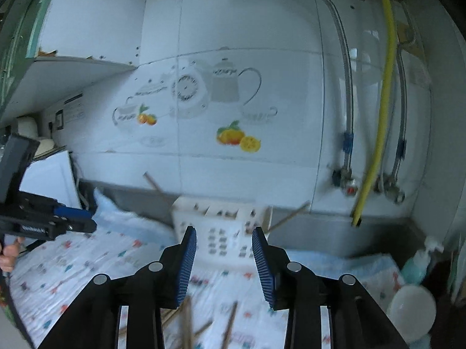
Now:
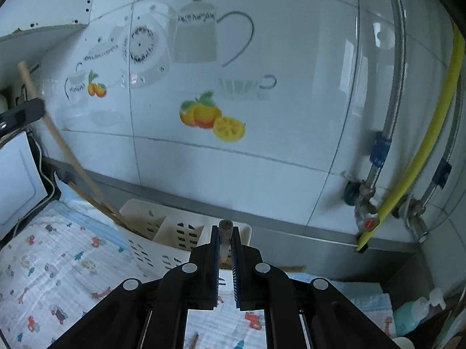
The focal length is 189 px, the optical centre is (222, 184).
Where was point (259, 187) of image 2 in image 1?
[273, 183]
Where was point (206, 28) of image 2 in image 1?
[232, 79]
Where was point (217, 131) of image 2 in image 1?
[243, 146]
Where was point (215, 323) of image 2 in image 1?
[250, 293]
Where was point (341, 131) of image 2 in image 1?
[321, 137]
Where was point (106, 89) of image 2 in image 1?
[157, 119]
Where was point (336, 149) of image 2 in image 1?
[320, 149]
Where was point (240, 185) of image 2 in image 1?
[260, 183]
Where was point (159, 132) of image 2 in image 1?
[200, 150]
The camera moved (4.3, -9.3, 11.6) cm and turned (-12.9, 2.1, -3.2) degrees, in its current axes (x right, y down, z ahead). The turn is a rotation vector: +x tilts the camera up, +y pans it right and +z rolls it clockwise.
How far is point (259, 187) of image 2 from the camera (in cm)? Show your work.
Same point in image 1: (273, 183)
Lens distortion: small
Corrected for the turn = (273, 183) rotated by (12.9, -2.1, 3.2) degrees = (268, 143)
Disparity in y = 143 - 187 = -44 px
Pixels from centre = 143 - 184 = -41 px
Depth = (focal length * move down - pixels from centre * move ahead) / disparity = (189 * (-9.3) - (-41) * 11.6) / (-44) = (-1757.7 - (-475.6)) / (-44) = -1282.1 / (-44) = 29.1 cm
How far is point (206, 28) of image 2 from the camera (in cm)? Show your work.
Same point in image 1: (232, 79)
Lens distortion: too large to triangulate
Depth ~ 18.1 cm
